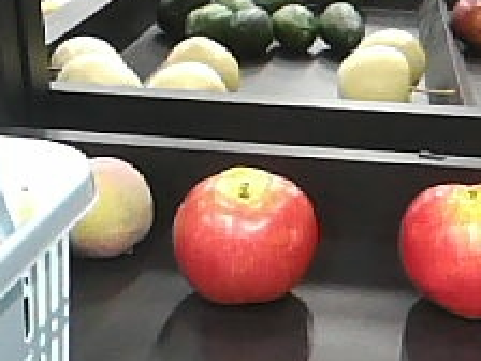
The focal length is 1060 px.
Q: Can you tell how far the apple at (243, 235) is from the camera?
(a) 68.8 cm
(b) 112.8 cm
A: a
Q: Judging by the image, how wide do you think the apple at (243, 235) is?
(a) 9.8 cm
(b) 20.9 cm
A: a
